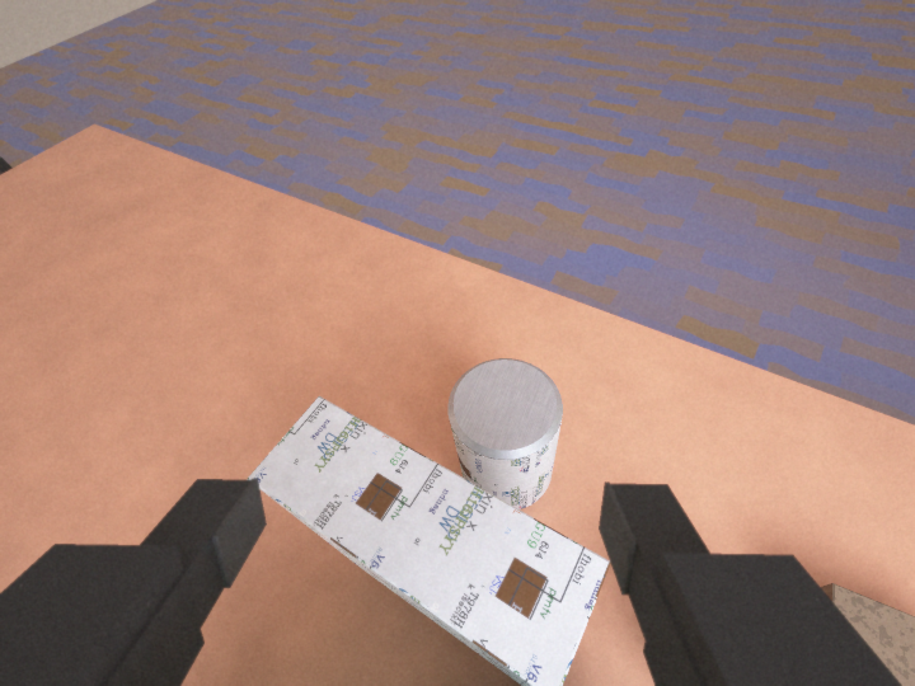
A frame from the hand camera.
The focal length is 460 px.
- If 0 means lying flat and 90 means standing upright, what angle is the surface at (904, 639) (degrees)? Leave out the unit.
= 0
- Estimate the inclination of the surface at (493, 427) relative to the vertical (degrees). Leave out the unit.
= 90
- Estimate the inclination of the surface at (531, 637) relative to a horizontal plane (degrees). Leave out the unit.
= 0
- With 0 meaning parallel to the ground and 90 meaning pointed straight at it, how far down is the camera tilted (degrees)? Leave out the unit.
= 53
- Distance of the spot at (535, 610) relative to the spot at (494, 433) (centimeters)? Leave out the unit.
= 13.1
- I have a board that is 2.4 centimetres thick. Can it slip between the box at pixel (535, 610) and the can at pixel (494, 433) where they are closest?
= yes
